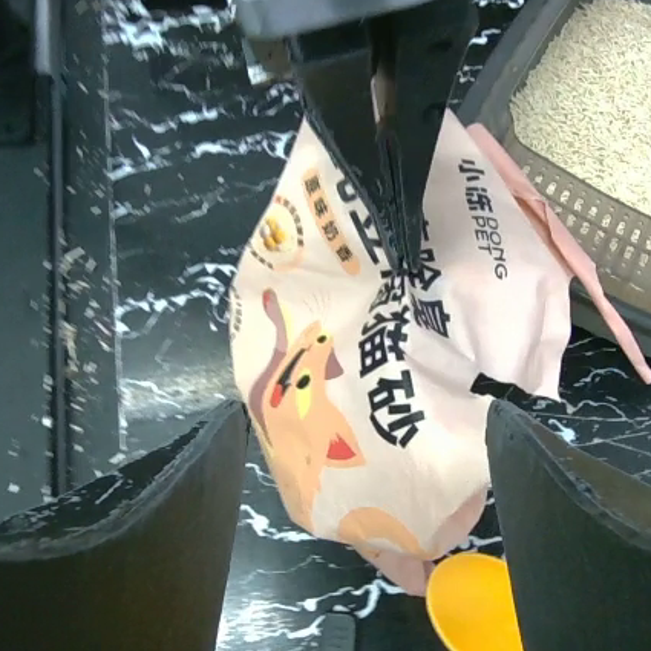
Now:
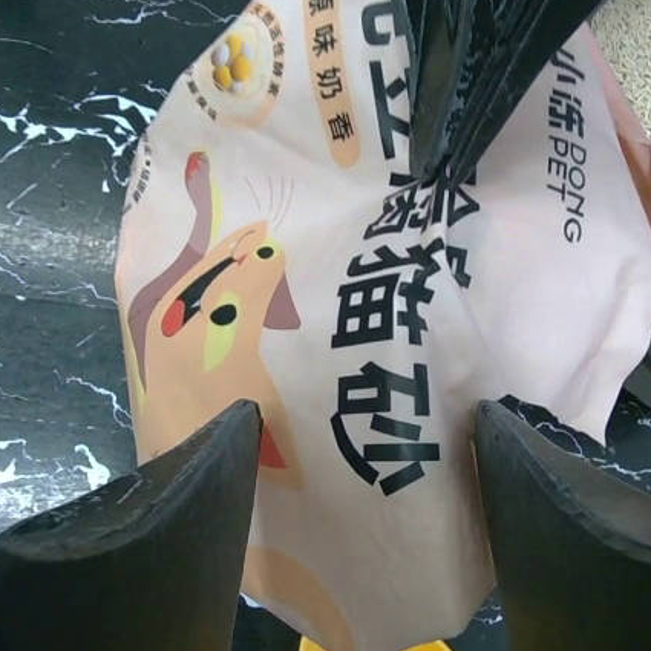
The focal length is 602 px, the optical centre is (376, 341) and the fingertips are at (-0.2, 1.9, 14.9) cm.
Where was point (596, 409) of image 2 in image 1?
[549, 378]
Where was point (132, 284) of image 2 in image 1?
[247, 383]
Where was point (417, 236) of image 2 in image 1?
[396, 305]
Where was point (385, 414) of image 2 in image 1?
[393, 403]
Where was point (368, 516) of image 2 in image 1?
[399, 463]
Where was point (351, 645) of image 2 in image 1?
[417, 545]
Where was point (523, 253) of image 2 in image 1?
[473, 293]
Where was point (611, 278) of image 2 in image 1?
[533, 294]
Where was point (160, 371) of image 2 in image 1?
[276, 430]
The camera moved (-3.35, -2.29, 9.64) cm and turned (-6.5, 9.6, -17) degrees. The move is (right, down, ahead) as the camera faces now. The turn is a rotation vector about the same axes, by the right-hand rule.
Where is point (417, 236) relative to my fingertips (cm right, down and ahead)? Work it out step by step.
Same point in image 1: (396, 305)
Lens distortion: small
With the camera's turn undone = (396, 305) rotated by (6.5, -9.6, 17) degrees = (316, 229)
Disparity in x = 316 - 417 = -101 px
Pixels from centre = 316 - 376 = -60 px
Depth = (focal length · move right - pixels from centre · move ahead) / disparity = (602 · (-3.35) - (-60) · 9.64) / (-101) = (-2016.7 - (-578.4)) / (-101) = -1438.3 / (-101) = 14.2 cm
Right of the camera = (x - centre x) · depth / focal length = (417 - 376) · 14.2 / 602 = 1.0 cm
Down from the camera = (y - centre y) · depth / focal length = (236 - 341) · 14.2 / 602 = -2.5 cm
Offset = (right, down, depth) - fingertips = (1.0, -2.5, 14.2) - (-0.2, 1.9, 14.9) = (1.2, -4.4, -0.7) cm
Would the fingertips close on that exact spot? no
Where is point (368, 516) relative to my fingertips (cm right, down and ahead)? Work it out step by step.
Same point in image 1: (399, 463)
Lens distortion: small
With the camera's turn undone = (399, 463) rotated by (6.5, -9.6, 17) degrees = (273, 382)
Disparity in y = 382 - 516 = -134 px
Pixels from centre = 382 - 341 = 41 px
Depth = (focal length · move down - pixels from centre · move ahead) / disparity = (602 · (-2.29) - 41 · 9.64) / (-134) = (-1378.58 - 395.24) / (-134) = -1773.82 / (-134) = 13.2 cm
Right of the camera = (x - centre x) · depth / focal length = (368 - 376) · 13.2 / 602 = -0.2 cm
Down from the camera = (y - centre y) · depth / focal length = (516 - 341) · 13.2 / 602 = 3.8 cm
Offset = (right, down, depth) - fingertips = (-0.2, 3.8, 13.2) - (-0.2, 1.9, 14.9) = (0.0, 1.9, -1.7) cm
Would the fingertips close on that exact spot? maybe
